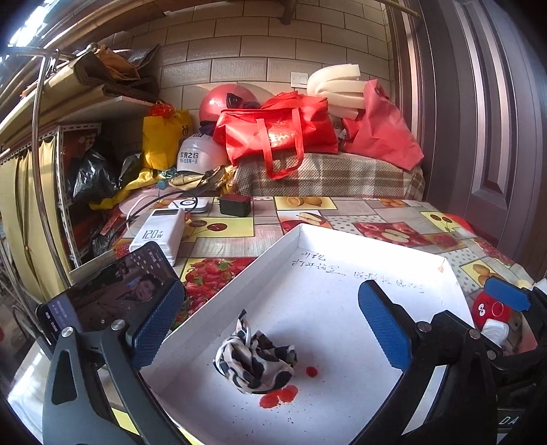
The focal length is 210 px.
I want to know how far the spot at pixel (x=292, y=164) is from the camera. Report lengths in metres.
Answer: The camera is 0.643 m from the spot at pixel (x=292, y=164).
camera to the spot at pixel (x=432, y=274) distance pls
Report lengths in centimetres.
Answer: I'd estimate 24.7 cm.
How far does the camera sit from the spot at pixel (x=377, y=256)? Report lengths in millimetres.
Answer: The spot at pixel (x=377, y=256) sits about 287 mm away.
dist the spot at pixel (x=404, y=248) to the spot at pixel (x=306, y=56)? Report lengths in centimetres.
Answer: Roughly 101.4 cm in a straight line.
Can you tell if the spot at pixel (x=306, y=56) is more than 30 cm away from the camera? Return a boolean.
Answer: True
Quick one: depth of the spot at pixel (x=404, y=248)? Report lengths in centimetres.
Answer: The spot at pixel (x=404, y=248) sits about 26.7 cm away.
